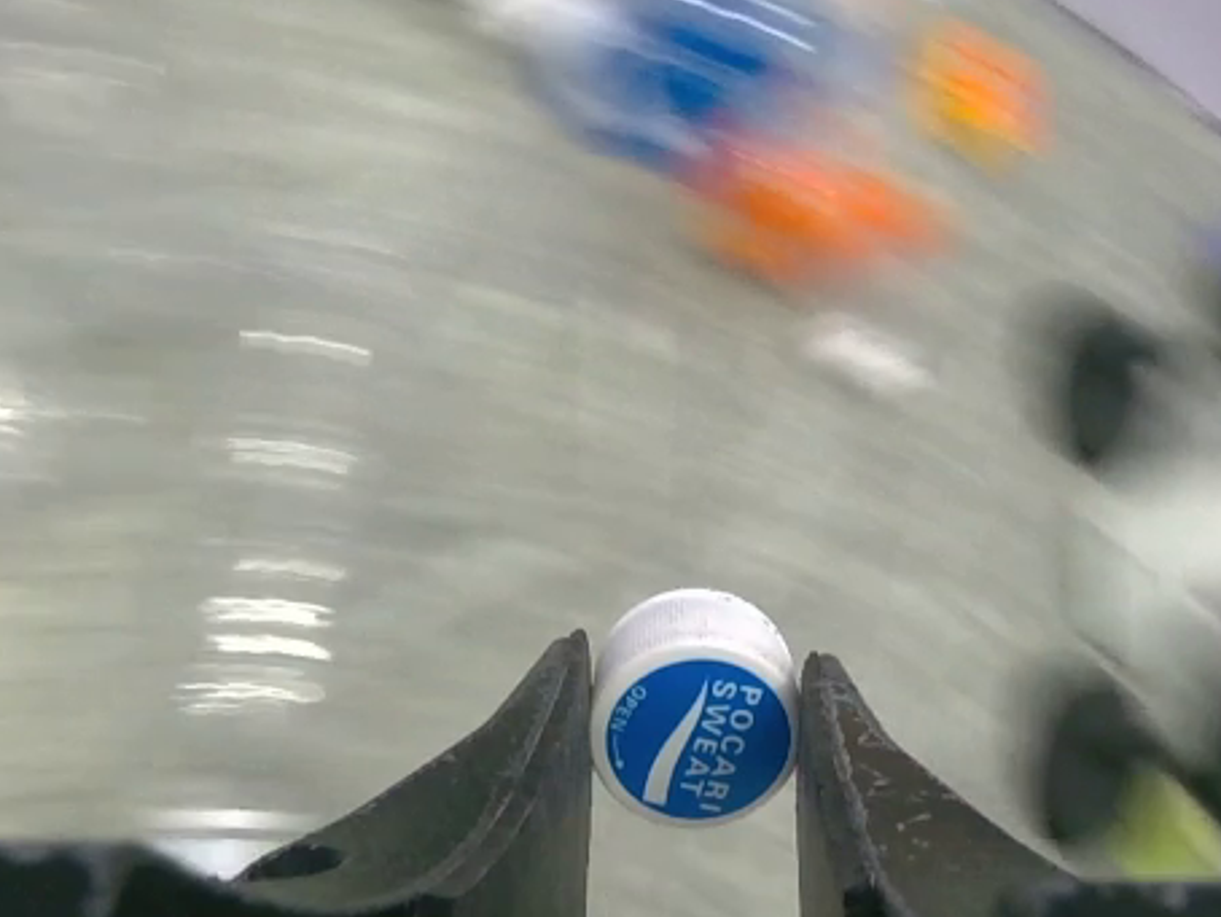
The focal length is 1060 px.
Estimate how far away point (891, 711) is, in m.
0.515
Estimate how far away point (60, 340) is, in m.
0.326
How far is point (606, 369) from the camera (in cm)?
44.3
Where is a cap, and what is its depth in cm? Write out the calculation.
Position in the image: (692, 673)
Opposite edges: (593, 707), (794, 707)
Span in the image = 794 − 593 = 201 px
Actual span ≈ 2.5 cm
Distance = focal length × actual span / span in the image = 1060 × 2.5 / 201 = 13.2 cm
